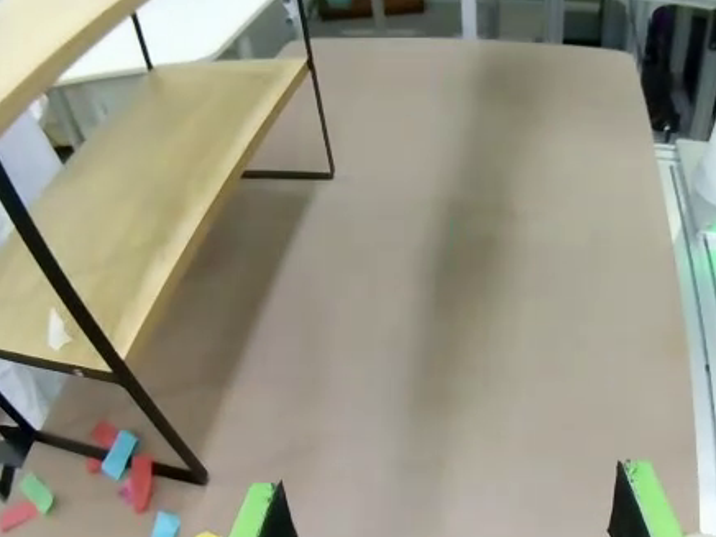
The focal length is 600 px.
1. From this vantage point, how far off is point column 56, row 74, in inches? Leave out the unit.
10.7
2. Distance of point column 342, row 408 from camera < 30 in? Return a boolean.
true
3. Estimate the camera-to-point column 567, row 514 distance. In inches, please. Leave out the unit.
15.7
